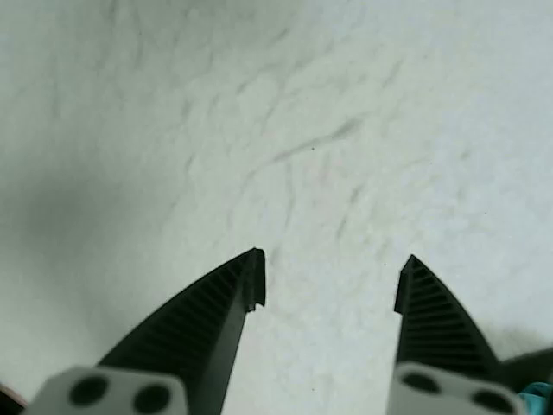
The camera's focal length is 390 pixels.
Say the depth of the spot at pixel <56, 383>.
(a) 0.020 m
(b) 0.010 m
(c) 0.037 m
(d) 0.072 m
d
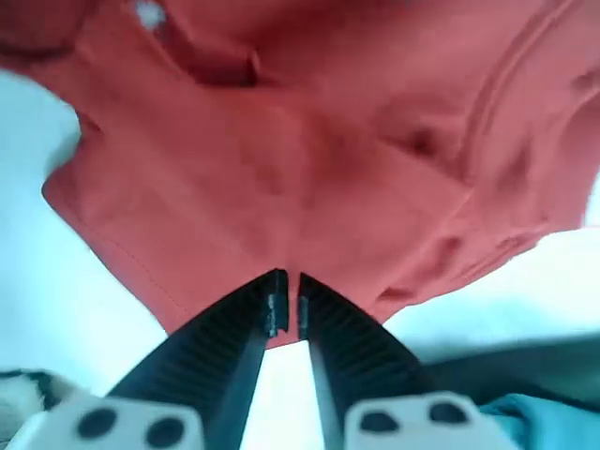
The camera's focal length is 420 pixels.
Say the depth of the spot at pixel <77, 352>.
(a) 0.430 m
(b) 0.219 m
b
